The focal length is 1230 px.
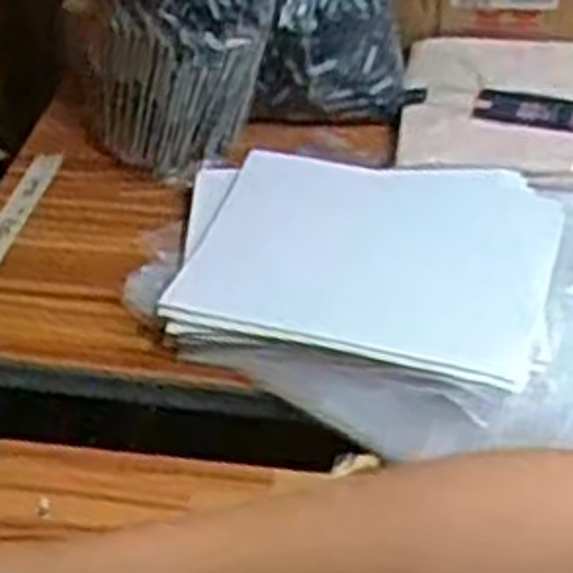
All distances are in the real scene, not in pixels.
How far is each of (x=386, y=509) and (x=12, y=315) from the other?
543 mm

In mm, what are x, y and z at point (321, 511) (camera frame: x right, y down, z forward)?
(12, 77, 424)

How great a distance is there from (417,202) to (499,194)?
0.065 m

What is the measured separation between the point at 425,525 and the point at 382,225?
60.7cm

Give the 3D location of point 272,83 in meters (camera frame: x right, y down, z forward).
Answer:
(-0.012, -0.171, 1.034)

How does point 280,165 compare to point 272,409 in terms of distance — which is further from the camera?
point 280,165

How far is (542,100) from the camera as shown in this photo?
1.071 m

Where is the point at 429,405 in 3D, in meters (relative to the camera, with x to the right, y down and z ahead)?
(0.091, 0.076, 0.790)

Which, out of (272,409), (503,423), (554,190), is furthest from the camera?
(554,190)

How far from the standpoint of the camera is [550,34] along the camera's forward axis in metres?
1.153

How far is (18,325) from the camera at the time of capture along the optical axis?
0.901m

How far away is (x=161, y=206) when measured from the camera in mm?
996

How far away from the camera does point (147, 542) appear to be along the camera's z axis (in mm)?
424

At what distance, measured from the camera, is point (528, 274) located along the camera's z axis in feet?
3.250

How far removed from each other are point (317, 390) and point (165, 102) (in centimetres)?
29.4

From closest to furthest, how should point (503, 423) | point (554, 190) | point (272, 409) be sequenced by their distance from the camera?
point (503, 423) < point (272, 409) < point (554, 190)

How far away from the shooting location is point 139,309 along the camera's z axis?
887 mm

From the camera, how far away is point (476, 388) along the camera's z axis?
31.30 inches

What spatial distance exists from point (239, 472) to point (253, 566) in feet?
1.192

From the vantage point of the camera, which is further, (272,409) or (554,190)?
(554,190)

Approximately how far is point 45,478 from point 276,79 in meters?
0.417

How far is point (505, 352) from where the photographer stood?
3.311 feet
